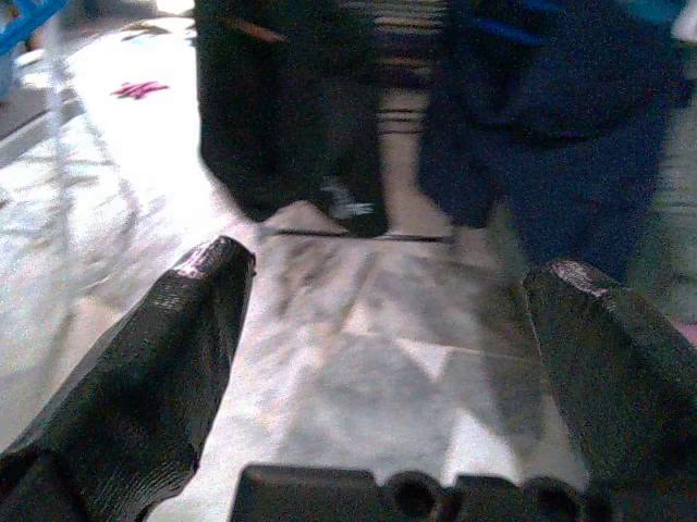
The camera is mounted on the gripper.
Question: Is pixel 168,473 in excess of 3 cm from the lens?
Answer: yes

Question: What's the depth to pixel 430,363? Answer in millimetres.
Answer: Its depth is about 925 mm.

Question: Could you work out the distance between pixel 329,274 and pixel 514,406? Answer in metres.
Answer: Around 0.503 m, point to point.

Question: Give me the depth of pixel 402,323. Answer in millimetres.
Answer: Roughly 996 mm from the viewpoint.

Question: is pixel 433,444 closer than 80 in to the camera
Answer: yes

